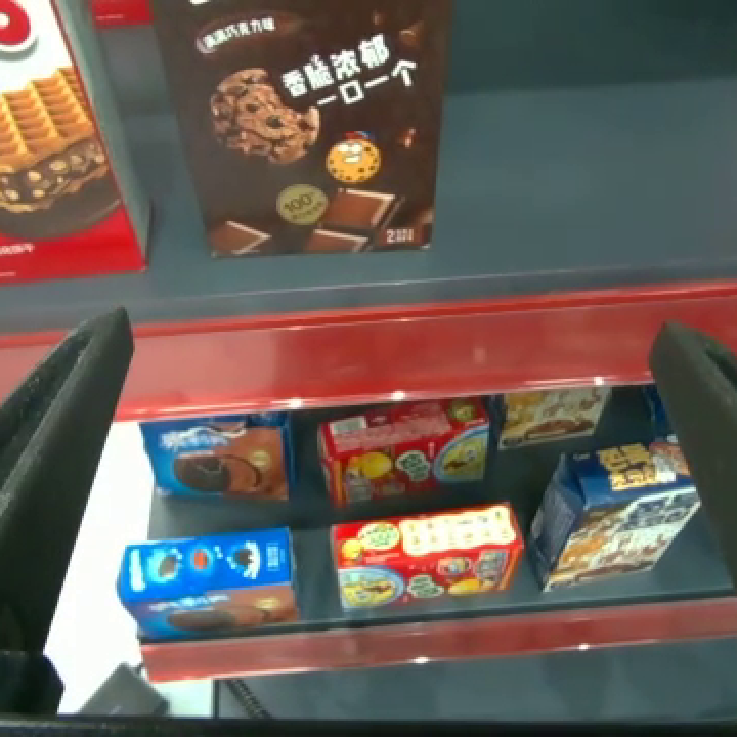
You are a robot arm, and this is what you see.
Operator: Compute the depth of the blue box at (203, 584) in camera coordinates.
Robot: 19 in
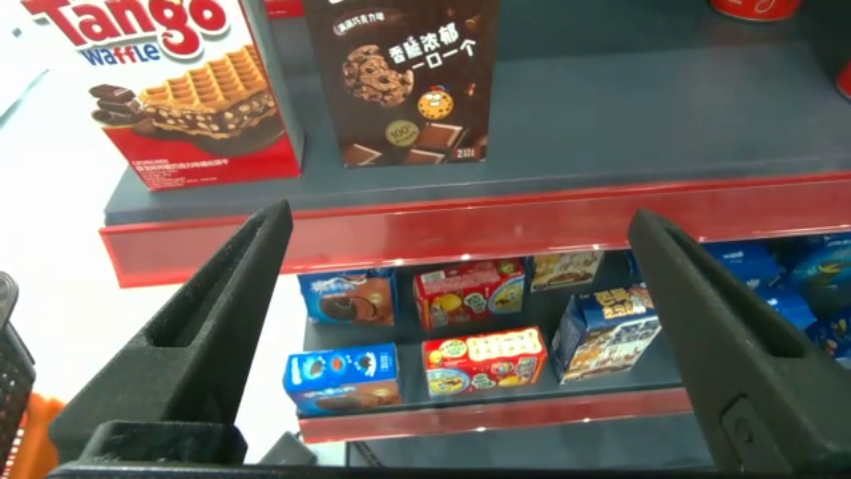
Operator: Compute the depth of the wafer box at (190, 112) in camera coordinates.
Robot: 8 in
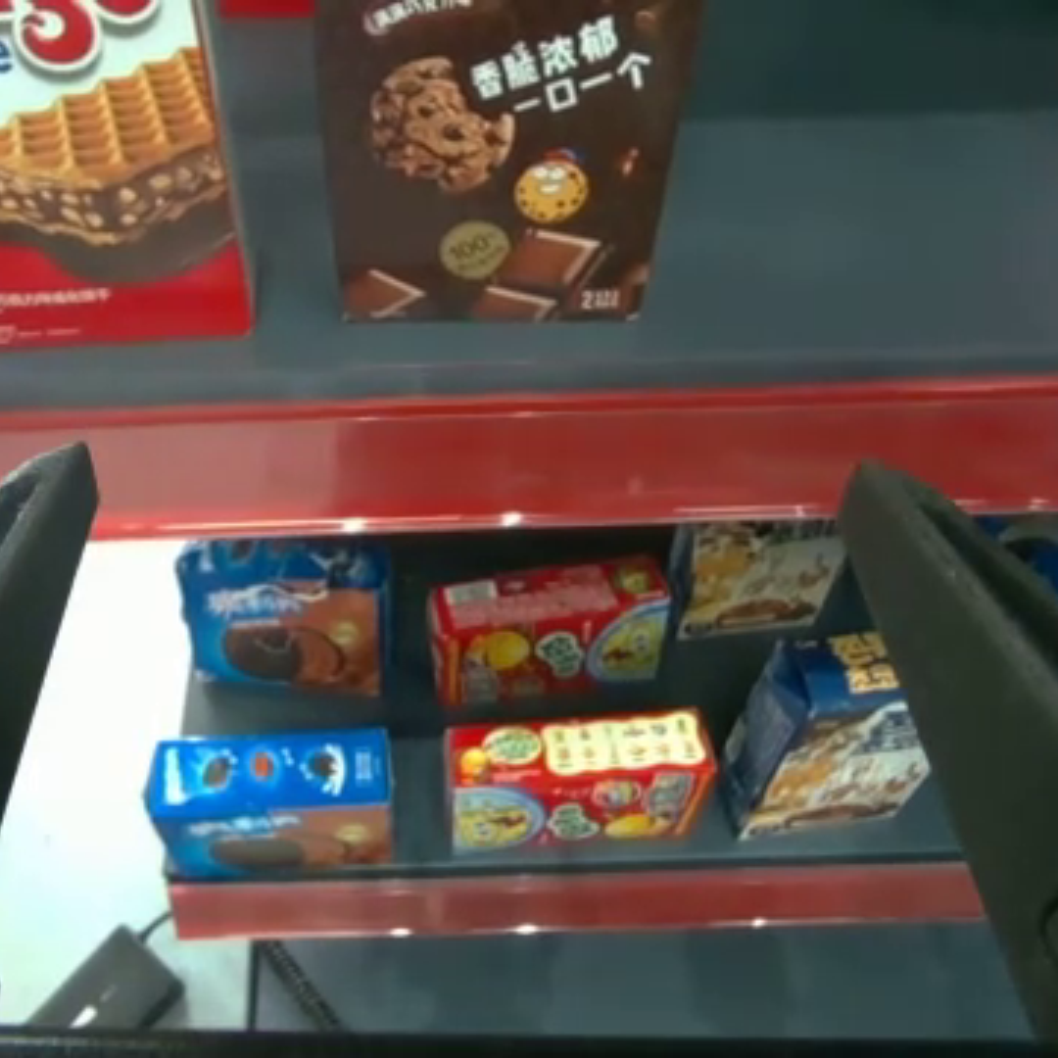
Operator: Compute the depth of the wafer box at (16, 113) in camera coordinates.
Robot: 8 in
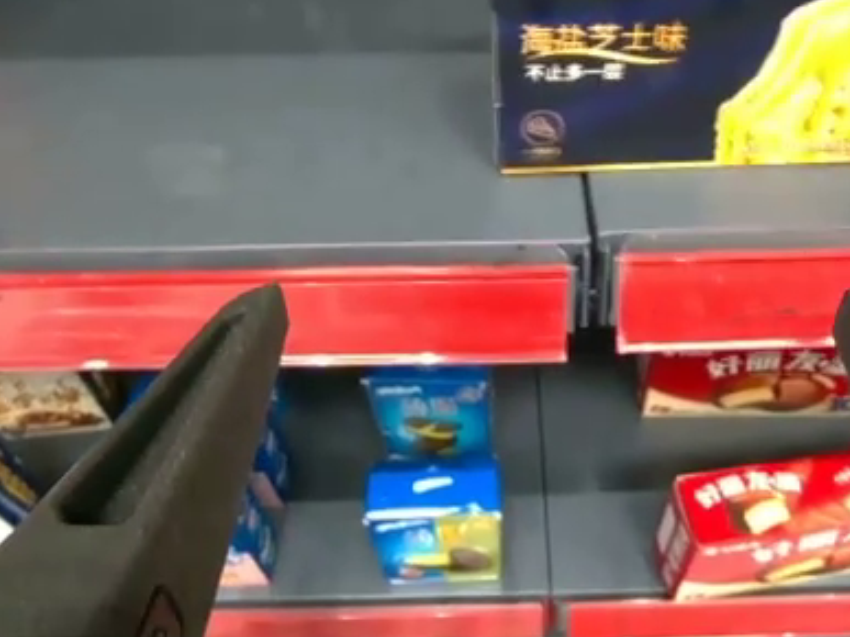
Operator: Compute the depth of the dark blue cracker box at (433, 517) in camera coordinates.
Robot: 20 in
